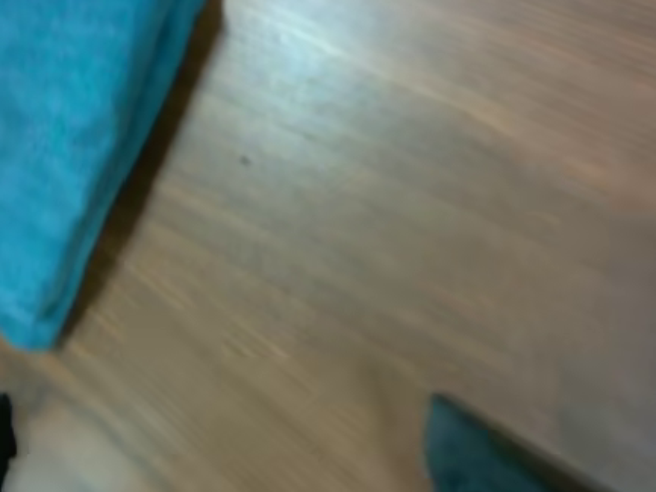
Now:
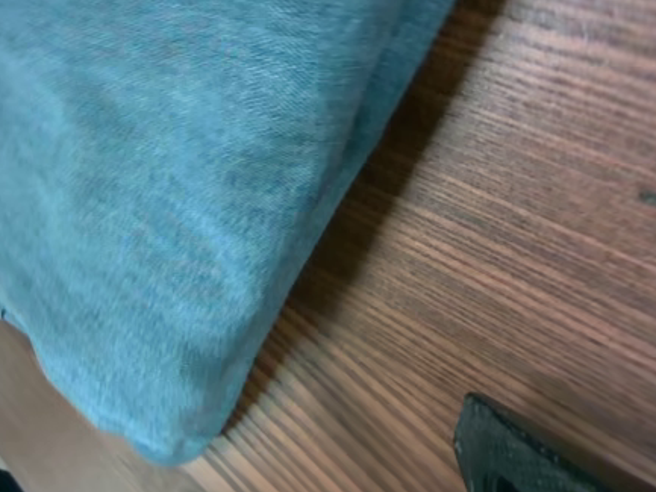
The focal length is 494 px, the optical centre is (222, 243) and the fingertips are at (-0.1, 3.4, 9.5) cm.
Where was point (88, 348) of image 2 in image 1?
out of view
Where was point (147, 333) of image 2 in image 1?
[23, 234]
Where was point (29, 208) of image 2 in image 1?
out of view
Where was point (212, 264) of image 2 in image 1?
[63, 189]
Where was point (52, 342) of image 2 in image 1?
out of view
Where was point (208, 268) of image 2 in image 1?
[61, 192]
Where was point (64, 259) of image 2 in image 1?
out of view
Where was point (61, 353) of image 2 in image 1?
out of view
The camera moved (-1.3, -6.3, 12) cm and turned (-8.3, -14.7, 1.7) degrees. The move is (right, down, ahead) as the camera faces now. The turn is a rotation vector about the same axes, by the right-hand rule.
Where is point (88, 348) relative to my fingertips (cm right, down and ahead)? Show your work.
In image 1: out of view, so can't triangulate
Estimated depth ≈ 15.1 cm
Right of the camera = (x − centre x) × depth ÷ focal length = (88 − 222) × 15.1 ÷ 494 = -4.1 cm
Down from the camera = (y − centre y) × depth ÷ focal length = (348 − 243) × 15.1 ÷ 494 = 3.2 cm
Offset = (right, down, depth) − fingertips = (-4.1, 3.2, 15.1) − (-0.1, 3.4, 9.5) = (-4.0, -0.2, 5.6) cm
Between the fingers? no
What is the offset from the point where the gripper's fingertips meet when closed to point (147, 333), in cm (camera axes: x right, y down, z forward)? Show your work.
In image 1: (23, 234)
Lens distortion: small
Without the rotation = (23, 234) rotated by (8.3, 14.7, -1.7) degrees = (157, 168)
Parallax in y = 168 − 333 = -165 px
Pixels from centre = 168 − 243 = -75 px
Depth = (focal length × move down − pixels from centre × move ahead) ÷ parallax = (494 × (-6.3) − (-75) × 12) ÷ (-165) = (-3112.2 − (-900)) ÷ (-165) = -2212.2 ÷ (-165) = 13.4 cm
Right of the camera = (x − centre x) × depth ÷ focal length = (147 − 222) × 13.4 ÷ 494 = -2.0 cm
Down from the camera = (y − centre y) × depth ÷ focal length = (333 − 243) × 13.4 ÷ 494 = 2.4 cm
Offset = (right, down, depth) − fingertips = (-2.0, 2.4, 13.4) − (-0.1, 3.4, 9.5) = (-1.9, -1.0, 3.9) cm
Between the fingers? no
